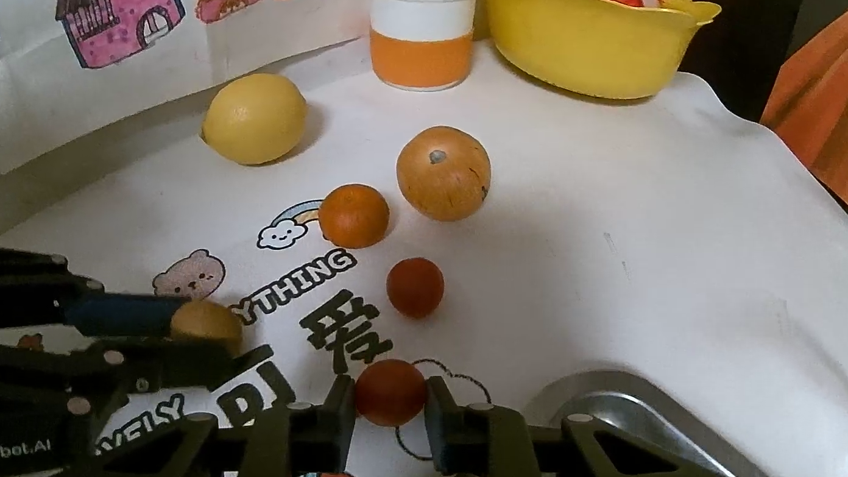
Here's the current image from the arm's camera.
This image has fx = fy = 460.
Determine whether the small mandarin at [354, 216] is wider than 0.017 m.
yes

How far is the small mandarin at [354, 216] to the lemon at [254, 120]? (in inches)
Roughly 3.5 in.

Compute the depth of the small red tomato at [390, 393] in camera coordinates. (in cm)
Its depth is about 13.6 cm.

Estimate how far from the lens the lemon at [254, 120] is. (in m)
About 0.235 m from the camera.

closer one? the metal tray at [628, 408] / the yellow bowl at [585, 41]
I'd say the metal tray.

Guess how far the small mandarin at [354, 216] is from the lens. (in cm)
Close to 20.8 cm.

